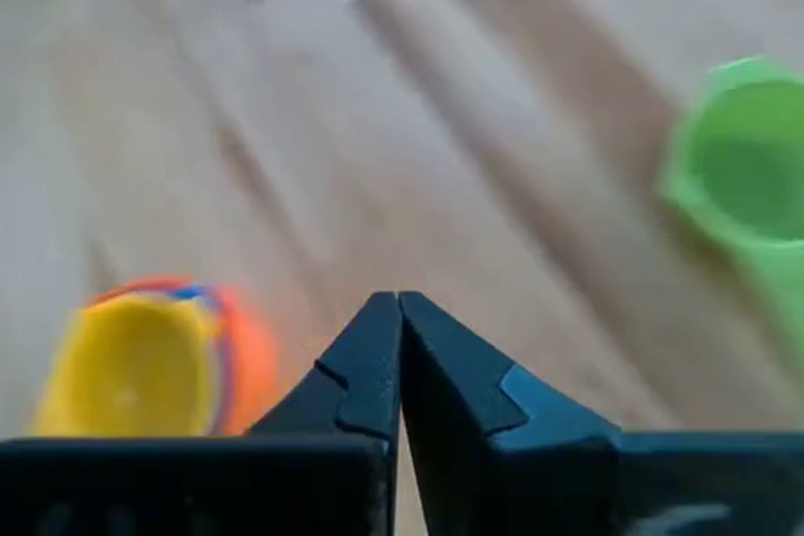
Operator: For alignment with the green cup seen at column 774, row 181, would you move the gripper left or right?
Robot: right
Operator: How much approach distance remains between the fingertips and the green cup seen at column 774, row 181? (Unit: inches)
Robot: approximately 5.1 inches
